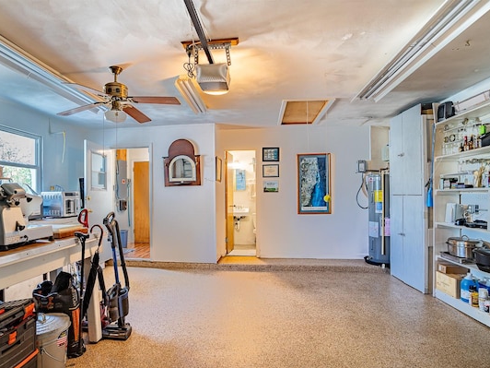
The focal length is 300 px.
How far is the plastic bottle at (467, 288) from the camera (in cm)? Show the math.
Opposite edges: (473, 276), (460, 299)
True size ≈ 27.2 cm
Apparent size = √((473 − 460)² + (299 − 276)²) = 26 px
Distance = focal length × true size / apparent size = 300 × 27.2 / 26 = 313.8 cm
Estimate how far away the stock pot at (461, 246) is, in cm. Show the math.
Opposite edges: (448, 237), (479, 246)
True size ≈ 33.8 cm
Apparent size = √((479 − 448)² + (246 − 237)²) = 32 px
Distance = focal length × true size / apparent size = 300 × 33.8 / 32 = 316.9 cm
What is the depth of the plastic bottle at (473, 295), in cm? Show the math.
Opposite edges: (473, 285), (473, 307)
True size ≈ 22.0 cm
Apparent size = 307 − 285 = 22 px
Distance = focal length × true size / apparent size = 300 × 22.0 / 22 = 300.0 cm
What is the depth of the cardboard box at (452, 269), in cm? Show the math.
Opposite edges: (436, 267), (467, 271)
True size ≈ 36.2 cm
Apparent size = √((467 − 436)² + (271 − 267)²) = 31 px
Distance = focal length × true size / apparent size = 300 × 36.2 / 31 = 350.3 cm
